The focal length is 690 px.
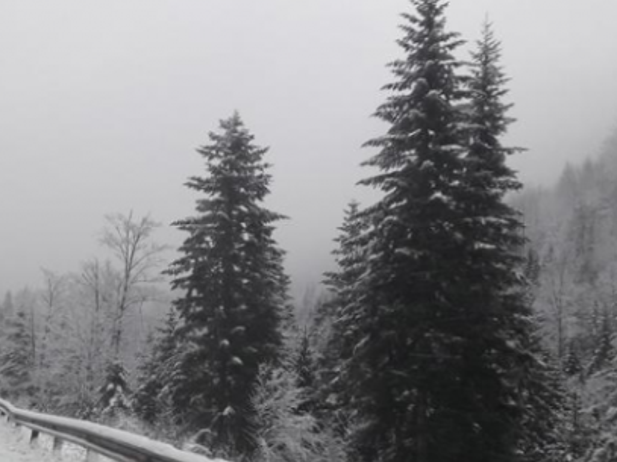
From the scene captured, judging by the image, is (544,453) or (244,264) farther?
(544,453)

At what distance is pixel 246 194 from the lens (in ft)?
82.9

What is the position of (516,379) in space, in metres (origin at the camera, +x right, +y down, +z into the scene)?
(5.23, 3.76, 17.40)

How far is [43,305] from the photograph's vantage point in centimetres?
5100

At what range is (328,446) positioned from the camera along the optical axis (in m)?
35.8

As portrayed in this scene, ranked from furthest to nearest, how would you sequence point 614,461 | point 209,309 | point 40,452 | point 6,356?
point 6,356, point 209,309, point 614,461, point 40,452

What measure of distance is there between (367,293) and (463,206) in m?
3.28

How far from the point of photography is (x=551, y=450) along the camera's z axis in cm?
3289

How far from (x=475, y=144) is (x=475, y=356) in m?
6.28

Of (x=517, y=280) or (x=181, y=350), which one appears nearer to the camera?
(x=517, y=280)

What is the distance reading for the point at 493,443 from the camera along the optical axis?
1652 cm

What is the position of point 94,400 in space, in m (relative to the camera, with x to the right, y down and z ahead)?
(-10.43, 8.28, 32.86)

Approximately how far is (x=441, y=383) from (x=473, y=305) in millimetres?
2038

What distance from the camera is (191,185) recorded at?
2590cm

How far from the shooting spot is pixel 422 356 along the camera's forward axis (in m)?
16.3

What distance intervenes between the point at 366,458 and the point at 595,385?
46859 millimetres

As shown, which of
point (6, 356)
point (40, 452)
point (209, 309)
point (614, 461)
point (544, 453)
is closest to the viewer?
point (40, 452)

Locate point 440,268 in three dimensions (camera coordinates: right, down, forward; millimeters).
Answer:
(3167, 919, 16609)

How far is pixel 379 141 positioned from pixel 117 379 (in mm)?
20100

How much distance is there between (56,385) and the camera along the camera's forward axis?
4060 centimetres

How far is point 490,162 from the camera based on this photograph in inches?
768

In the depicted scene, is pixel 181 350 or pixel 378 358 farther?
pixel 181 350

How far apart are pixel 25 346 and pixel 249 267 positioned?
3457 cm
